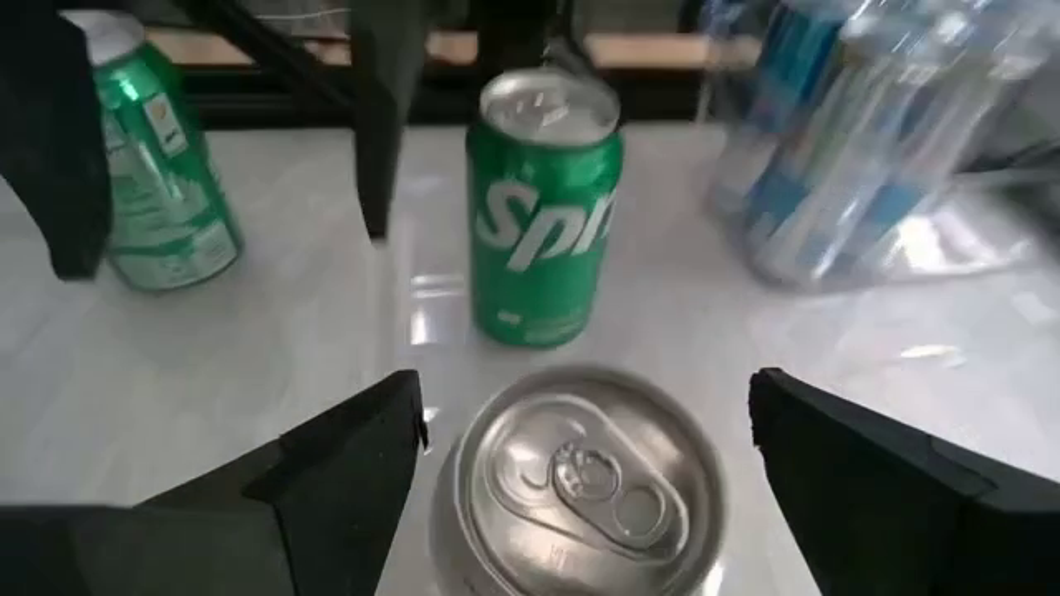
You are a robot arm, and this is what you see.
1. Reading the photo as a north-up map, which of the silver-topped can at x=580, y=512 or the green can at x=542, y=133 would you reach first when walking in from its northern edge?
the green can
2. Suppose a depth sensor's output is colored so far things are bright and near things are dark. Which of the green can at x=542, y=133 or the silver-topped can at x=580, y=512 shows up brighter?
the green can
